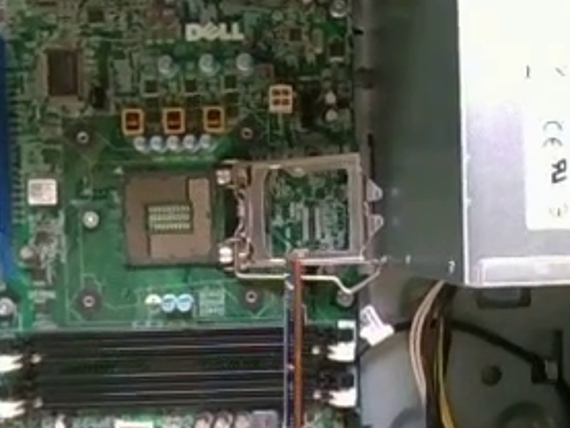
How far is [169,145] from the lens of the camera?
1.208 feet

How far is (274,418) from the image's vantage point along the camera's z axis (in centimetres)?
36.9

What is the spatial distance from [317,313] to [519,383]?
0.105 metres

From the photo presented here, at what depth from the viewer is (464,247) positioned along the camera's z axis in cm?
23.9

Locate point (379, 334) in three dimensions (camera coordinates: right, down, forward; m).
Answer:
(0.044, 0.056, 0.378)

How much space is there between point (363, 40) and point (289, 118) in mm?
52

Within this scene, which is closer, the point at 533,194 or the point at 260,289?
the point at 533,194

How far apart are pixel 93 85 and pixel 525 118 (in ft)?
0.686

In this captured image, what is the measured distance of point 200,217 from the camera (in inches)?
14.71

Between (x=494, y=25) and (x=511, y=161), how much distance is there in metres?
0.039

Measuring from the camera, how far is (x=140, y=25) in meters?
0.378

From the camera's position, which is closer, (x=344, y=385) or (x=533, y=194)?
(x=533, y=194)

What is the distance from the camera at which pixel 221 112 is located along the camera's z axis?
371mm

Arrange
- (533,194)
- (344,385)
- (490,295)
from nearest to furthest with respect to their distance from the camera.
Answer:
(533,194), (344,385), (490,295)

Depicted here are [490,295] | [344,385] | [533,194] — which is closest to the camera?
[533,194]

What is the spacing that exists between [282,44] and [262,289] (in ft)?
0.370

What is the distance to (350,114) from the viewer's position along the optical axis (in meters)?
0.382

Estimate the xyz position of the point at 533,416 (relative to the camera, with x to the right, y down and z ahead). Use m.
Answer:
(0.120, 0.098, 0.394)

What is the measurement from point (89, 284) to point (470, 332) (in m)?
0.181

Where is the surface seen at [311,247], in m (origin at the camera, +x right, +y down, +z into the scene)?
(0.012, 0.016, 0.377)

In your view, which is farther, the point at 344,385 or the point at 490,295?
the point at 490,295

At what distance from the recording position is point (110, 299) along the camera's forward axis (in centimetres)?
37.3

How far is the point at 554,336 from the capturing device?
0.395 m
